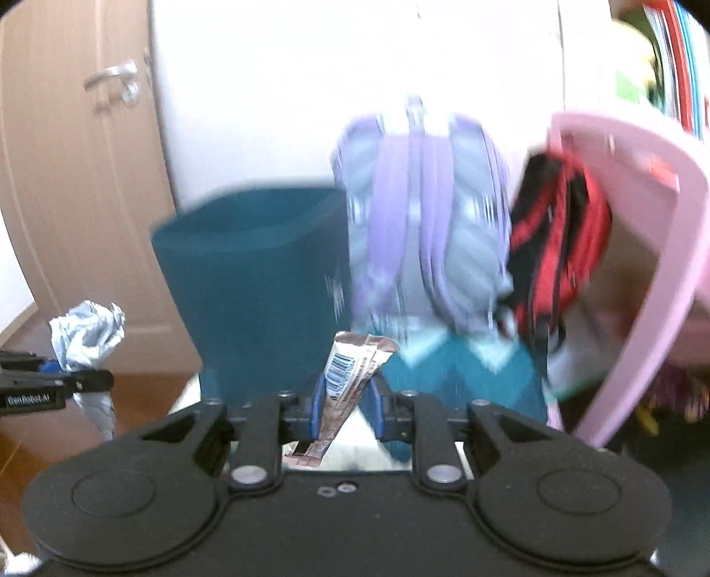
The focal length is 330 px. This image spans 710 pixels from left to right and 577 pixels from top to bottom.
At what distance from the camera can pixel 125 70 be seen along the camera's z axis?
0.51 m

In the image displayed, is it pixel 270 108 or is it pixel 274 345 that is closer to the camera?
pixel 274 345

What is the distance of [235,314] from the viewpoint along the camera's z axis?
33.9 cm

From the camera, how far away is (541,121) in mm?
551

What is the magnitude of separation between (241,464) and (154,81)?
93.7 centimetres

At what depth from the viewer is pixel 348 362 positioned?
0.13m

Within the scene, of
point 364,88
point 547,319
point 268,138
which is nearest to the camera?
point 547,319

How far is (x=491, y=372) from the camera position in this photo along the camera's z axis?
0.50 m

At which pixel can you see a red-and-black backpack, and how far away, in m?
(559,248), 0.458 m

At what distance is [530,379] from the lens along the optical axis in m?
0.47

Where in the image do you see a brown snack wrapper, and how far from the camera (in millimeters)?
(350, 368), 126 millimeters

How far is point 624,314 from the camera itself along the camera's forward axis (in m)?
0.70

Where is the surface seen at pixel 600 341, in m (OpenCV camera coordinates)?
(0.618, 0.099, 0.636)

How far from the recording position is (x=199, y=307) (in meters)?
0.35

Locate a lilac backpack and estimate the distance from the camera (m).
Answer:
(422, 221), 0.560 m

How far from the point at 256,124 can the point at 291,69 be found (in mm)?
160

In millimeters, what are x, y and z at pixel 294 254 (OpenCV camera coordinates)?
(-51, -43, 307)

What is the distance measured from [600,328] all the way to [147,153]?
4.044 ft

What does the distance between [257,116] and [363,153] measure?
0.994ft

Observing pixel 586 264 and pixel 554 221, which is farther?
pixel 554 221
